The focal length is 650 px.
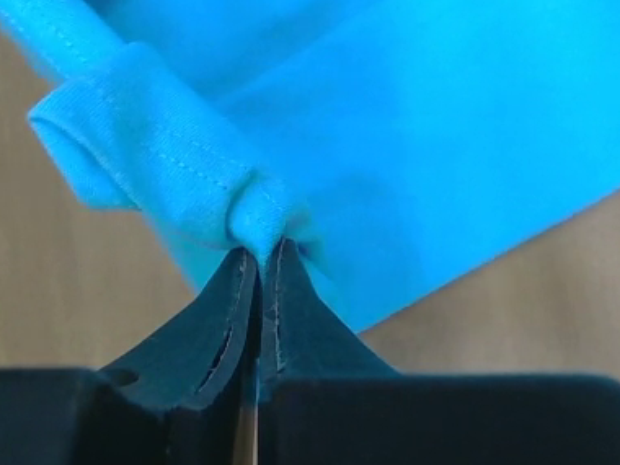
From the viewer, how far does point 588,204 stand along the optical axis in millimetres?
209

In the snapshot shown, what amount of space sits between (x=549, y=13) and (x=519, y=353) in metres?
0.112

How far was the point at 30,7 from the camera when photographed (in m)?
0.142

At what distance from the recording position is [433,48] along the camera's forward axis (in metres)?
0.207

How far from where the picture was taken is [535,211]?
0.690ft

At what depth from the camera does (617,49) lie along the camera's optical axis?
0.197 meters

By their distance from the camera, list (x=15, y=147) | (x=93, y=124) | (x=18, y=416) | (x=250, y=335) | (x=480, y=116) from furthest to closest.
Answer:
(x=15, y=147) > (x=480, y=116) > (x=93, y=124) > (x=250, y=335) > (x=18, y=416)

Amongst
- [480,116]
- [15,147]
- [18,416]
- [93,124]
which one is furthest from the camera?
[15,147]

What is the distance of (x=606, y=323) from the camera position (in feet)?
0.719

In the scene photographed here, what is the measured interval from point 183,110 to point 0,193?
5.42 inches

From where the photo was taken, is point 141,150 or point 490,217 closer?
point 141,150

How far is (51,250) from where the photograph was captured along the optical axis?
0.242 meters

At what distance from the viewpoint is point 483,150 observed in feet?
0.688

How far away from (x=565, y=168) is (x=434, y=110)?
0.148 ft

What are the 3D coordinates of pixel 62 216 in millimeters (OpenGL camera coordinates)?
(-93, 6, -239)

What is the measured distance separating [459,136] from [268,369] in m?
0.149

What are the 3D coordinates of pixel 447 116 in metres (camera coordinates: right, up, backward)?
(0.045, 0.038, -0.210)

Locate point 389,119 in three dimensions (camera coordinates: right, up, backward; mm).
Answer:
(26, 38, -213)

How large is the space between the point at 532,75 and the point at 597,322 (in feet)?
0.278

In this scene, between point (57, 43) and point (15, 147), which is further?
point (15, 147)

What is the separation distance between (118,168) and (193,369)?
0.067 meters

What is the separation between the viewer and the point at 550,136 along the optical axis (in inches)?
8.06

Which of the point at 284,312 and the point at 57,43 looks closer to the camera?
the point at 284,312
